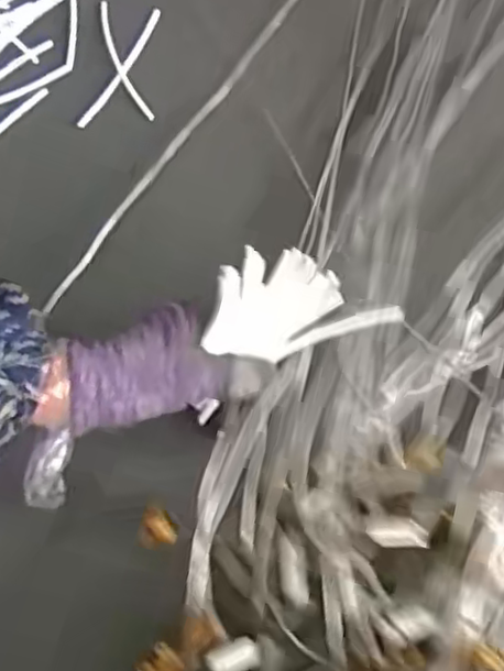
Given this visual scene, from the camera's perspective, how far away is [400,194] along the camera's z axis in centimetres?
53.9

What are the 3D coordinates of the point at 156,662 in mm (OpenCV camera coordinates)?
(-54, 188, 434)

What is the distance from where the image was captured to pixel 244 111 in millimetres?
574

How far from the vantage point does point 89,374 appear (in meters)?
0.409

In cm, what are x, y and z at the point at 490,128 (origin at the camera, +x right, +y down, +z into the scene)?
(19.3, -16.8, 58.9)

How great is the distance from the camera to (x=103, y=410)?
42.2cm

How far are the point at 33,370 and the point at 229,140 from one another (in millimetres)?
257

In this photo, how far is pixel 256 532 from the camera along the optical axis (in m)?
0.444

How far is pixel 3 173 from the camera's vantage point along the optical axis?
570 millimetres

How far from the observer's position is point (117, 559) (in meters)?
0.497

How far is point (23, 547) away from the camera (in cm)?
49.7

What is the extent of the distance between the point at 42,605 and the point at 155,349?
7.75 inches

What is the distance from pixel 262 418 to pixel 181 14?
14.73 inches

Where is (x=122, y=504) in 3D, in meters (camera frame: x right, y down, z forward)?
(-0.087, 0.114, 0.507)

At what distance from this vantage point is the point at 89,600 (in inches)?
19.31

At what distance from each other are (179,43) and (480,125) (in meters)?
0.258

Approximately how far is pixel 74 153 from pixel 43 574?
1.018 ft
